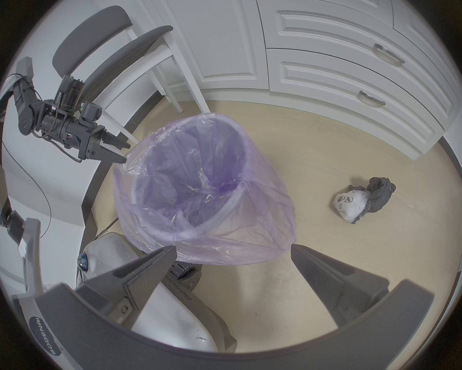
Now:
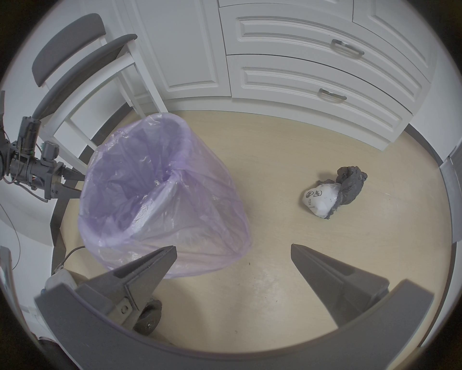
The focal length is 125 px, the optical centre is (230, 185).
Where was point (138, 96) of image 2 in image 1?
[171, 85]
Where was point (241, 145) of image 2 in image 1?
[278, 142]
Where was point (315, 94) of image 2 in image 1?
[355, 95]
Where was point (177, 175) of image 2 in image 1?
[246, 185]
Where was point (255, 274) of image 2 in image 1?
[281, 265]
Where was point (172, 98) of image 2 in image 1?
[207, 88]
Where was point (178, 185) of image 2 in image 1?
[246, 193]
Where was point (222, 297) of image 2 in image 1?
[250, 282]
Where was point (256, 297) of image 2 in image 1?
[279, 285]
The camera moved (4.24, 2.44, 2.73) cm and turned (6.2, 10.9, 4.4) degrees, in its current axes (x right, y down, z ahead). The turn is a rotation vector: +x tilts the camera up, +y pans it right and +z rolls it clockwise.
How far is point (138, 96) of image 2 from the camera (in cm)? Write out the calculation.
Same point in image 1: (171, 85)
Lens distortion: too large to triangulate
Depth by eye ≈ 57.6 cm
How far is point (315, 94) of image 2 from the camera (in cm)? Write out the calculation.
Same point in image 1: (355, 95)
Lens distortion: too large to triangulate
Depth by eye ≈ 34.3 cm
